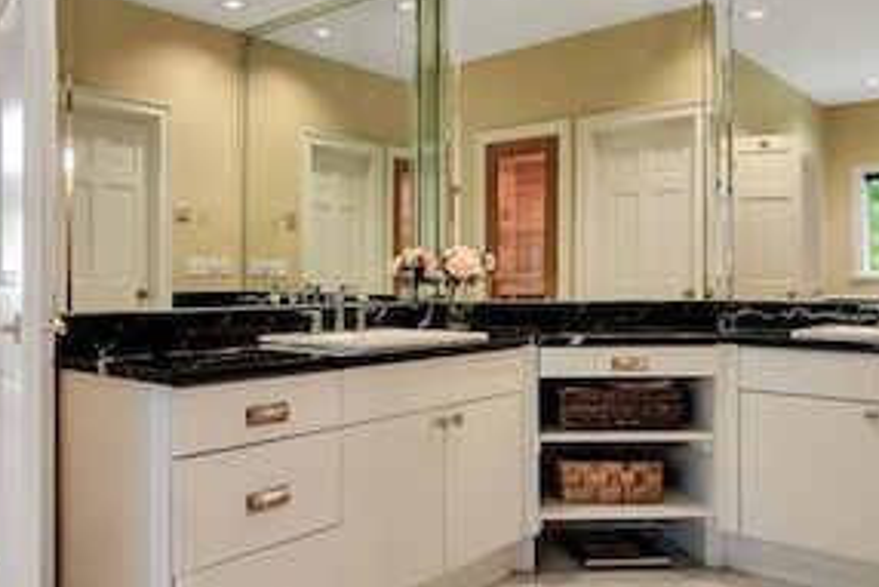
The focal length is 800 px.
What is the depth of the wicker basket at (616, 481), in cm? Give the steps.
Opposite edges: (554, 481), (665, 481)
True span ≈ 38.9 cm
Span in the image = 665 − 554 = 111 px
Depth = focal length × true span / span in the image = 800 × 38.9 / 111 = 280.4 cm
